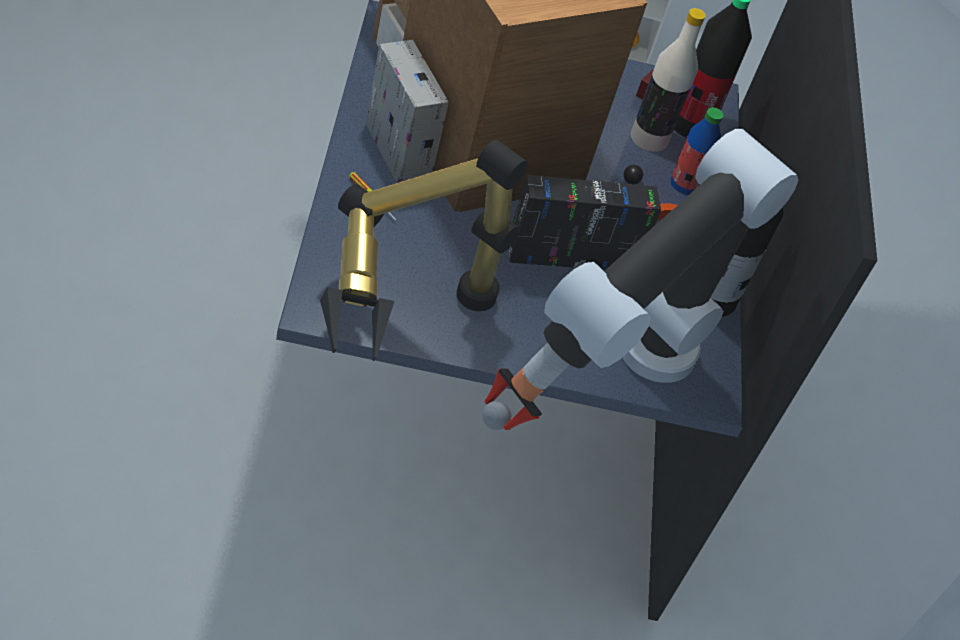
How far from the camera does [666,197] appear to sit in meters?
2.591

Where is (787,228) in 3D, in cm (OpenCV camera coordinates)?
(52.0, -15.5, 235.6)

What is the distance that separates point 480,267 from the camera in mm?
2262

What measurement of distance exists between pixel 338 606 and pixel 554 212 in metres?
0.882

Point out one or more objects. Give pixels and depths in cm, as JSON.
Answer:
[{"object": "box", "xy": [580, 221], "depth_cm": 234.0}]

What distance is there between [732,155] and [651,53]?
1.861m

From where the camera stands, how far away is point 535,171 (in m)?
2.469

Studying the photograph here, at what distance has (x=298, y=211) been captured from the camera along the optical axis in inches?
128.67

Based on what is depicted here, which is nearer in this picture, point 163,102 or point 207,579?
point 207,579

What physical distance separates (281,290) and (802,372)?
1355 millimetres

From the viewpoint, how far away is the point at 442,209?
2.460m

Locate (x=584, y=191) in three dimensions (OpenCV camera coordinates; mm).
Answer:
(174, -214, 2322)

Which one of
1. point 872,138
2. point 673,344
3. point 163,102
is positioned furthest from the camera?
point 872,138

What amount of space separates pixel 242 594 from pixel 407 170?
2.815ft

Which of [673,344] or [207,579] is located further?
[207,579]

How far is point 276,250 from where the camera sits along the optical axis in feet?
10.428

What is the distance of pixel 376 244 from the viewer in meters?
2.169

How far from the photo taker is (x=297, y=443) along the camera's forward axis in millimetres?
2857
